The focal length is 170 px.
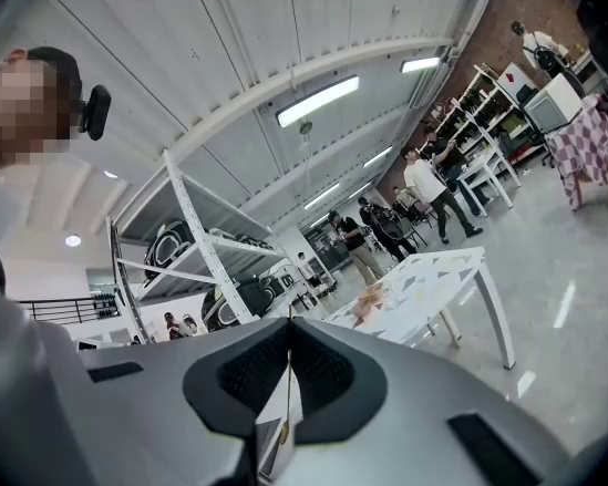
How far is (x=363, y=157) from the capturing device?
4.640 meters

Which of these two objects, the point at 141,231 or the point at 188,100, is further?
the point at 188,100

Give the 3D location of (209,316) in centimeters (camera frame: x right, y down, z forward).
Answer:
(-49.8, 39.8, 78.1)

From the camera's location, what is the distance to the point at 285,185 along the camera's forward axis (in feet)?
10.554

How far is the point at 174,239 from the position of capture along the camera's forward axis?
640mm

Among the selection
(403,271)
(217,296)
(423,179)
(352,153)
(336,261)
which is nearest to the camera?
(217,296)

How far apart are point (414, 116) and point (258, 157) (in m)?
4.689

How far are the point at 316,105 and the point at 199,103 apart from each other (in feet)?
4.214

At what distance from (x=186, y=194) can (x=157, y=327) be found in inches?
174.13

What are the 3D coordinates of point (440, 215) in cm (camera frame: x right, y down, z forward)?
(227.6, -43.1, 232.9)

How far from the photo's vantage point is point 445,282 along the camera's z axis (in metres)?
0.524

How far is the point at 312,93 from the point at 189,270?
206.1 cm

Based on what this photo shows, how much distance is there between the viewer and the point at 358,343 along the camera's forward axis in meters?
0.076

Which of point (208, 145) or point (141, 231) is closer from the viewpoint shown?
point (141, 231)

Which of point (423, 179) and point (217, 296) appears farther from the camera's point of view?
point (423, 179)

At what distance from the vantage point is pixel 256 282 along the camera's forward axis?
0.962 metres

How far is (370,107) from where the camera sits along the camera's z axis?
271.9 cm

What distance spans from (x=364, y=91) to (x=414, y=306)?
3.380 metres

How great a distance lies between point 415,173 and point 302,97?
1963mm

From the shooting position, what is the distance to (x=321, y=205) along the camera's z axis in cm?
527.7

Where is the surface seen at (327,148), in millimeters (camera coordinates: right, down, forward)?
(509, -1991, 3209)

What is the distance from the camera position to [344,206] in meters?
5.924

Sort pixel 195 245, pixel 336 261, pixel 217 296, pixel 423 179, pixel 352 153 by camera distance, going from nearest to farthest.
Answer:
pixel 195 245, pixel 217 296, pixel 423 179, pixel 352 153, pixel 336 261
